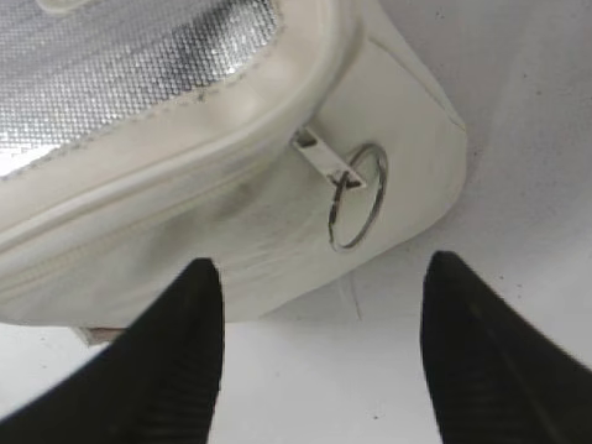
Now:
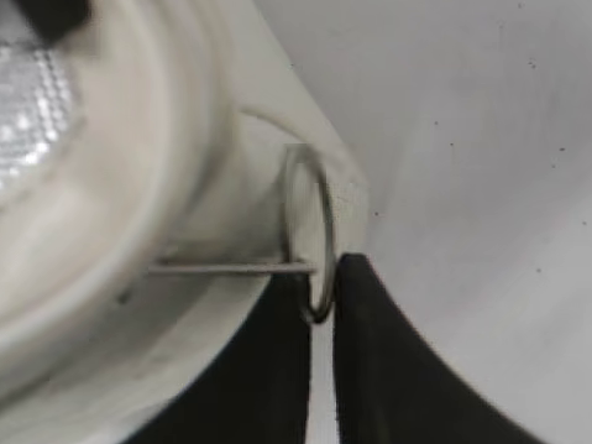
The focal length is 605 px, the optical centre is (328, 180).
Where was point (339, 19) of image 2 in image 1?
[440, 0]
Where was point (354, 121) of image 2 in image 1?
[454, 81]
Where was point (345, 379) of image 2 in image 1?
on the gripper
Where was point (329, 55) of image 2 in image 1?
[432, 29]
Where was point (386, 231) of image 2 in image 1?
[484, 167]
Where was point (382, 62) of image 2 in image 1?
[477, 31]
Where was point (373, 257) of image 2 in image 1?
[474, 188]
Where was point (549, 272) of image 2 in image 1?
out of view
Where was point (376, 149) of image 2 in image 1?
[474, 101]
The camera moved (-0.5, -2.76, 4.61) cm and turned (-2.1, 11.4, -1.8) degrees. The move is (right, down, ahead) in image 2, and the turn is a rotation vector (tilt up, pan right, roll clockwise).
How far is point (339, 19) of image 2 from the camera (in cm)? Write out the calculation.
Same point in image 1: (440, 0)
Lens distortion: small
With the camera's turn undone = (440, 0) rotated by (2.1, -11.4, 1.8) degrees = (325, -19)
Parallax in y = -19 − 19 = -38 px
Pixels from centre = -19 − 180 = -199 px
Depth = (focal length × move down − pixels from centre × move ahead) ÷ parallax = (605 × (-2.76) − (-199) × 4.61) ÷ (-38) = (-1669.8 − (-917.39)) ÷ (-38) = -752.41 ÷ (-38) = 19.8 cm
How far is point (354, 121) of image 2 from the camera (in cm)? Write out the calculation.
Same point in image 1: (454, 81)
Lens distortion: small
With the camera's turn undone = (454, 81) rotated by (2.1, -11.4, 1.8) degrees = (336, 62)
Parallax in y = 62 − 121 = -59 px
Pixels from centre = 62 − 180 = -118 px
Depth = (focal length × move down − pixels from centre × move ahead) ÷ parallax = (605 × (-2.76) − (-118) × 4.61) ÷ (-59) = (-1669.8 − (-543.98)) ÷ (-59) = -1125.82 ÷ (-59) = 19.1 cm
